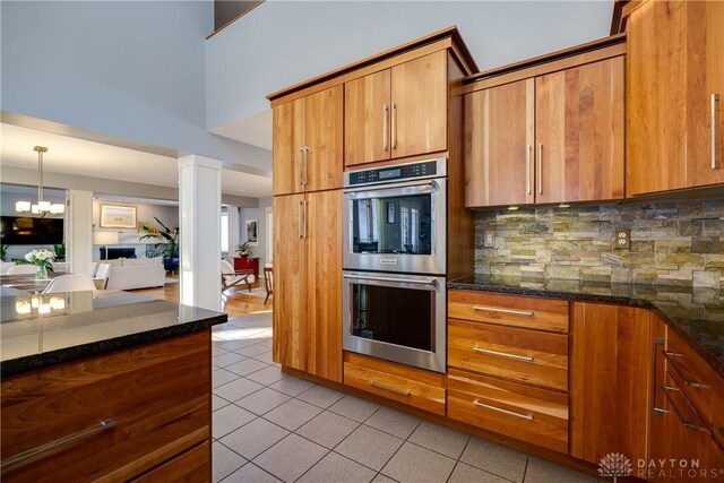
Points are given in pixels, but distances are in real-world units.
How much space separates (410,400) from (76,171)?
7.33m

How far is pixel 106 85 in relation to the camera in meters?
3.02

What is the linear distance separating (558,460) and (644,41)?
204 centimetres

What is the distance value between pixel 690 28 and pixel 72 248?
8.68 meters

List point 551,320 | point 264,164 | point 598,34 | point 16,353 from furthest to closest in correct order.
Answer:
point 264,164, point 598,34, point 551,320, point 16,353

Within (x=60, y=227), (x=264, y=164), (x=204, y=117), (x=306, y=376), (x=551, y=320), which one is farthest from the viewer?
(x=60, y=227)

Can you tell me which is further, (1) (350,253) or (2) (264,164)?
(2) (264,164)

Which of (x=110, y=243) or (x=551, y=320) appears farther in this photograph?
(x=110, y=243)

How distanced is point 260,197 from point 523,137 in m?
9.08

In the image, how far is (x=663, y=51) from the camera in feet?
4.41

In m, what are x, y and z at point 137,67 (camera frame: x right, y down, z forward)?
(-2.31, -1.79, 3.24)

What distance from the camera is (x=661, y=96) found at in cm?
135

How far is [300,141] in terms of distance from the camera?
2422 mm

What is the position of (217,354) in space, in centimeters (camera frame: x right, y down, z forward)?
(-144, 113, 315)

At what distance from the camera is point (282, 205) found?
99.6 inches

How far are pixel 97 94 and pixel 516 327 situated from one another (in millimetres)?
3974

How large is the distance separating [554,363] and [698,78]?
1.32 m

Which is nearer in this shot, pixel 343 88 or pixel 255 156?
pixel 343 88

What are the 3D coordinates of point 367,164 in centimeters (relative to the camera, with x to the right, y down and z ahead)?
(3, -52, 211)

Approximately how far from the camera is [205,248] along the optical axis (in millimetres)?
3803

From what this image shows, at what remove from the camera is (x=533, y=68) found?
180 cm

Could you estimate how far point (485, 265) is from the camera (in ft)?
7.30

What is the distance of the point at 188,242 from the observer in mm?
3699
